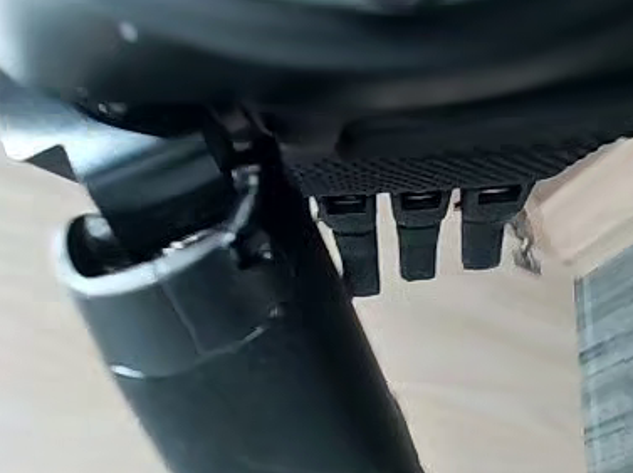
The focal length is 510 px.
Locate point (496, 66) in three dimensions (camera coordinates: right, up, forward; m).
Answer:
(0.017, 0.016, 0.050)

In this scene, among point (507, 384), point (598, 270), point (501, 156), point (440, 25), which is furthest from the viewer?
point (598, 270)

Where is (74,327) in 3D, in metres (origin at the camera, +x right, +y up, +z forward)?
(-0.155, -0.060, 0.334)

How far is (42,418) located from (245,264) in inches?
12.56

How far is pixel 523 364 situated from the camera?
0.549 meters

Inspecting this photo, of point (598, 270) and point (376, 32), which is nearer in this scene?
point (376, 32)

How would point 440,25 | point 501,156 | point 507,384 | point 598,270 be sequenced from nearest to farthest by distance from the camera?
1. point 440,25
2. point 501,156
3. point 507,384
4. point 598,270

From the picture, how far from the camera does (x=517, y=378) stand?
536 mm

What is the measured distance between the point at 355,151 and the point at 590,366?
0.702 m

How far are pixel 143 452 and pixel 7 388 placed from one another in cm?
8.8

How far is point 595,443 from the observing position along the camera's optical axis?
23.71 inches

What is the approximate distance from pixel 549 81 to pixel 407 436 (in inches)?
1.73

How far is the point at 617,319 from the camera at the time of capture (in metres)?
0.636

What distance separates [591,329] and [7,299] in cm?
66.1

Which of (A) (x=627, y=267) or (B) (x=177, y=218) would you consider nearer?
(B) (x=177, y=218)

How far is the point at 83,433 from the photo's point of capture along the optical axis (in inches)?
12.29

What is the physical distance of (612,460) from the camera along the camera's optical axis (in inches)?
22.88

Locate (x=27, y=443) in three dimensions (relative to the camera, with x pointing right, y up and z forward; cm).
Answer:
(-17.0, -12.2, 29.6)

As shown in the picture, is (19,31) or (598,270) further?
(598,270)

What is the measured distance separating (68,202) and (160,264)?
1.144 ft

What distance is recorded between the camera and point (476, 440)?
47.2 centimetres

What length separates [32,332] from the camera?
1.054 feet

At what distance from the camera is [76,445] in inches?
12.10
